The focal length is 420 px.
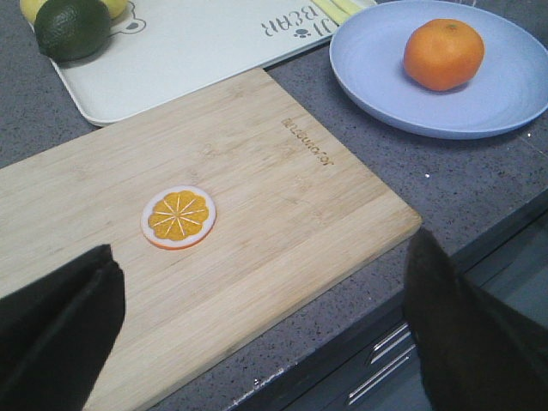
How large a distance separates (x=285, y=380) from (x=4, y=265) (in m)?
0.214

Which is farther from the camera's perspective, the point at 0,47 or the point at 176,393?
the point at 0,47

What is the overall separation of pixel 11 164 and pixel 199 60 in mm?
219

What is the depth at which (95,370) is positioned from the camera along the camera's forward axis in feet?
0.300

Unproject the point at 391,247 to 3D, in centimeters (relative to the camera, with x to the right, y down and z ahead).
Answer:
(9.0, 3.2, 32.5)

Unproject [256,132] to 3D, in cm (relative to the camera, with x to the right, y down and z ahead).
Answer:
(-1.6, -6.7, 38.5)

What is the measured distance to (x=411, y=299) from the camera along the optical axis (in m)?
0.103

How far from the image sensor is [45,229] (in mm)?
324

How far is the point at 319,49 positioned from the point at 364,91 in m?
0.098

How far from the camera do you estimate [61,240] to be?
0.319 m

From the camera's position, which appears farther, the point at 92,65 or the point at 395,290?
the point at 92,65

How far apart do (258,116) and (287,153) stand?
0.055m

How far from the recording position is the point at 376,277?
1.032 ft

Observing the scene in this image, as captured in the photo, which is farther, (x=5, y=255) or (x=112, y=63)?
(x=112, y=63)

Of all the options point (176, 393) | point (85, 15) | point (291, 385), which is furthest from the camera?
point (85, 15)

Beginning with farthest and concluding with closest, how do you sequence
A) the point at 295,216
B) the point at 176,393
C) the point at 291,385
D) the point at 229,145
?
the point at 229,145 > the point at 295,216 > the point at 291,385 > the point at 176,393

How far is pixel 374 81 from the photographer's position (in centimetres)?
44.3

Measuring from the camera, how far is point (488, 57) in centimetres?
46.5

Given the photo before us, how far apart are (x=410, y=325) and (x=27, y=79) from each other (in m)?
0.496

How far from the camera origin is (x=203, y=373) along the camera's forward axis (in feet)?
0.907

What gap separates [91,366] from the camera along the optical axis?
8.9 cm

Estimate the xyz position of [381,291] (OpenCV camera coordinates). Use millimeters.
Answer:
(78, 62, 308)

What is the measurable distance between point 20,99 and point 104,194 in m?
0.188
